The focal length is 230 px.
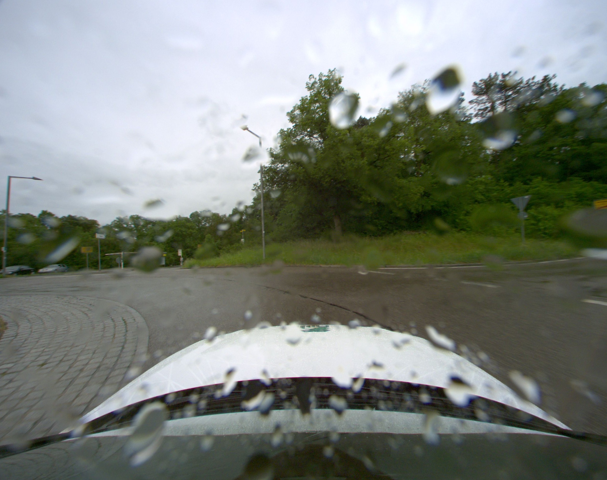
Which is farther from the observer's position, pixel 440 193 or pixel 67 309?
pixel 440 193

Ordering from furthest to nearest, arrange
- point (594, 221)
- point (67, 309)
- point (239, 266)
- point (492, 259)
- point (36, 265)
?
point (36, 265), point (594, 221), point (239, 266), point (492, 259), point (67, 309)

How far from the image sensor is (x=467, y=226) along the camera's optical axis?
732 inches

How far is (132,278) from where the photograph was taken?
11675 mm

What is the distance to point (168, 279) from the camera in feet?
33.9

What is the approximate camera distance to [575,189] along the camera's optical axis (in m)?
19.1

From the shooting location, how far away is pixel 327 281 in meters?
7.68

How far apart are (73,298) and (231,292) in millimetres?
5173

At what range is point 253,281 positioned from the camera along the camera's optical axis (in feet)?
27.7

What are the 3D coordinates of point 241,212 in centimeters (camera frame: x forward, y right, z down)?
(5419, -1586, -621)

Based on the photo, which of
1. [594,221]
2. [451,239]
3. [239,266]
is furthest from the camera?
[594,221]

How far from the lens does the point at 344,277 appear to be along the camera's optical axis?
8240mm

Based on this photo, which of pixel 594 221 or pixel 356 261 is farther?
pixel 594 221

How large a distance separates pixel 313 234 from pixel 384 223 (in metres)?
7.11

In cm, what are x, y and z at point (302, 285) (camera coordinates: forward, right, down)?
(724, -16, 148)

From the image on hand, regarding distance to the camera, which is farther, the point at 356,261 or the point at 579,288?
the point at 356,261

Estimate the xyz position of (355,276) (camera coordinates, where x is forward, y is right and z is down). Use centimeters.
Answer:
(837, 175, 137)

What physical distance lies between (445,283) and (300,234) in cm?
1736

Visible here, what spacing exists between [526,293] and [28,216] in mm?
76539

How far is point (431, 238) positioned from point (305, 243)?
8.57 metres

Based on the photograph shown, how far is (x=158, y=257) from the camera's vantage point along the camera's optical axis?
44733 millimetres

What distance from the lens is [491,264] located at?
9338mm

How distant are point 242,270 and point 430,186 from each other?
18052mm
